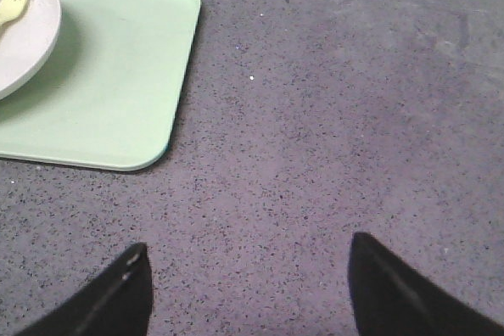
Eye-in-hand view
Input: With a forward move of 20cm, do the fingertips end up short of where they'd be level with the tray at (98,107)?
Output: Yes
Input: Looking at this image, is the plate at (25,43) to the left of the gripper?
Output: Yes
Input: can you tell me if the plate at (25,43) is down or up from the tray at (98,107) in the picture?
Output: Up
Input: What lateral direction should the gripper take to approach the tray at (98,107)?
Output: Left
